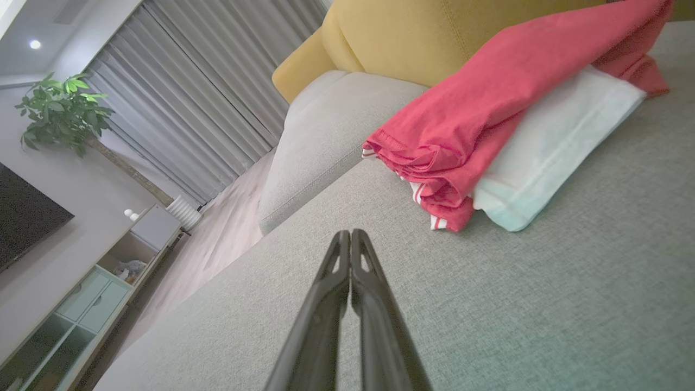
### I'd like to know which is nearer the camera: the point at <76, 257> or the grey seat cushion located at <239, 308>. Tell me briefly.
The grey seat cushion located at <239, 308>, it seems.

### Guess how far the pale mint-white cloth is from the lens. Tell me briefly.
0.17 m from the camera.

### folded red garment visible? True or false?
True

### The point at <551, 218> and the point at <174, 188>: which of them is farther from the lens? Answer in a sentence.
The point at <174, 188> sits farther back.

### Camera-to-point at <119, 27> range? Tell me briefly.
Roughly 2.78 m.

